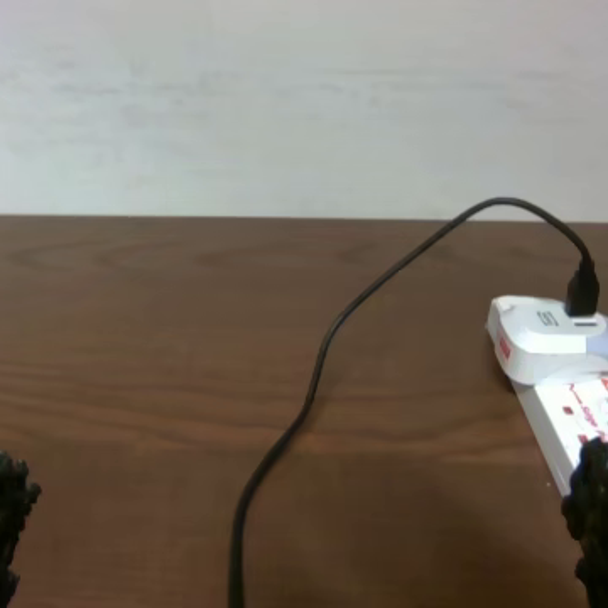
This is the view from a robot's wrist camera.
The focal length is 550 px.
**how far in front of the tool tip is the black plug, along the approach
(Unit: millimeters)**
227

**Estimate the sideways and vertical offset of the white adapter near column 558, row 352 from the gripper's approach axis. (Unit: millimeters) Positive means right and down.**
(158, 89)

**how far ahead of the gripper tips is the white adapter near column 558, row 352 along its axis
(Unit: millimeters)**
208

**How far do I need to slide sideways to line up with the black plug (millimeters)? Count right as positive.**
176

